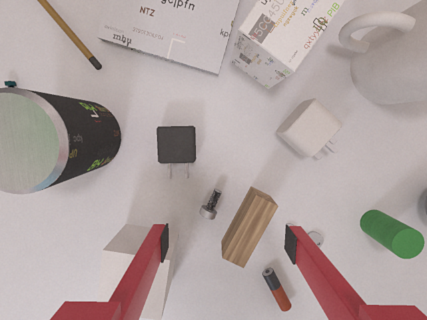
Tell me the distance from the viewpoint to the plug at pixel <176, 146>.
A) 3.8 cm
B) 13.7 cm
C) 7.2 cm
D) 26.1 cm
D)

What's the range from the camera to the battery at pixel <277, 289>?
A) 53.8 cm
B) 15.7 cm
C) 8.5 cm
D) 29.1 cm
D)

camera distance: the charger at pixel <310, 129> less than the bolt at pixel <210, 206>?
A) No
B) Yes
B)

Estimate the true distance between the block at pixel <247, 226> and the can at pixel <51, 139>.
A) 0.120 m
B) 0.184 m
B)

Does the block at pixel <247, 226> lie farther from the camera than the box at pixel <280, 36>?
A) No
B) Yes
B)

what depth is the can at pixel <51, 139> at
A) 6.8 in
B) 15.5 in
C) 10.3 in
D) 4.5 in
A)

